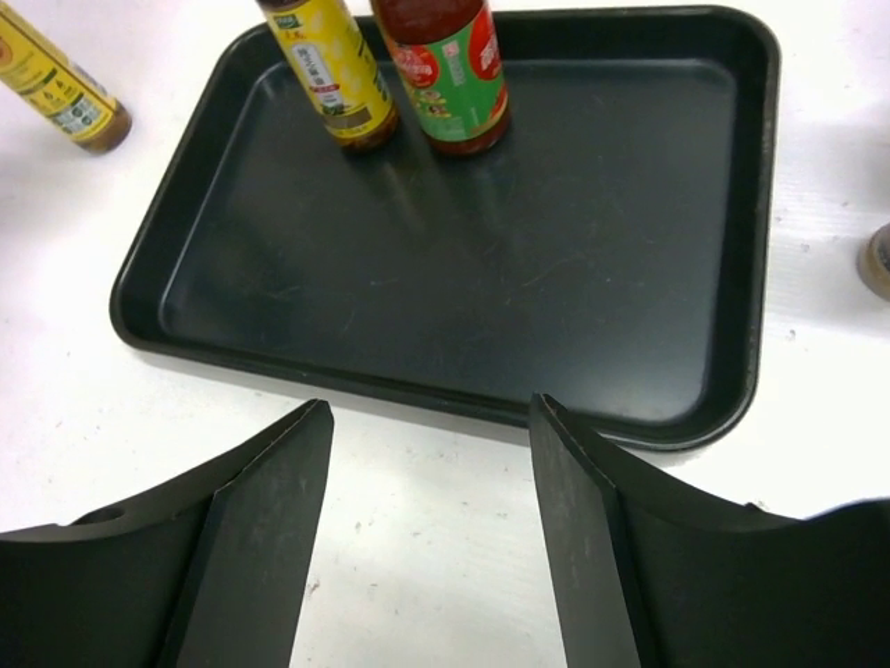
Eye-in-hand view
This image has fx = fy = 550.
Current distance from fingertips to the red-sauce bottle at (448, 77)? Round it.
Roughly 19 centimetres.
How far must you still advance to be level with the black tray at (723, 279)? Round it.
Roughly 10 centimetres ahead of the tips.
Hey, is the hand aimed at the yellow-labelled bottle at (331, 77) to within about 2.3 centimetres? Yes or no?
no
